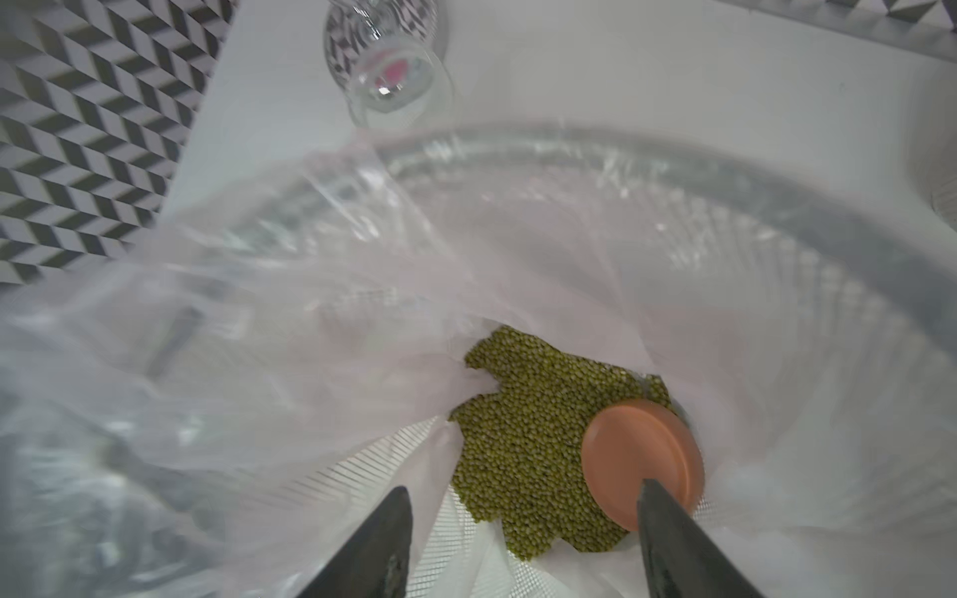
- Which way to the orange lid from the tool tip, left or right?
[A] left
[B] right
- B
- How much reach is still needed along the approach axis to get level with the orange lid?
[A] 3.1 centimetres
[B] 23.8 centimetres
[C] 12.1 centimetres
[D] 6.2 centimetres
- C
